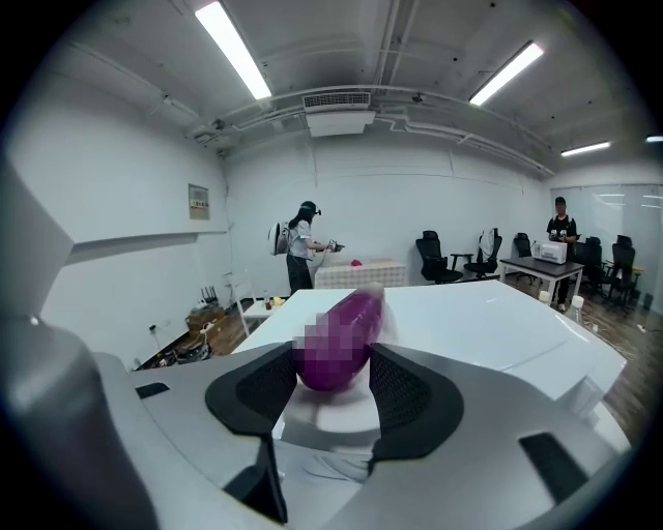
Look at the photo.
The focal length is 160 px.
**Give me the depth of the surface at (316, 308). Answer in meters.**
0.245 meters

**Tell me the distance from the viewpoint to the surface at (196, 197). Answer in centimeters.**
182.5 centimeters

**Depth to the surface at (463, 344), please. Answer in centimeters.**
11.8 centimeters

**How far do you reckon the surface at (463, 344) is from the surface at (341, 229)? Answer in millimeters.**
2581 millimeters

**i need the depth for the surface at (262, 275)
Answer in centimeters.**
277.9 centimeters

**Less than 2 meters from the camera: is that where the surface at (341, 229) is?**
no

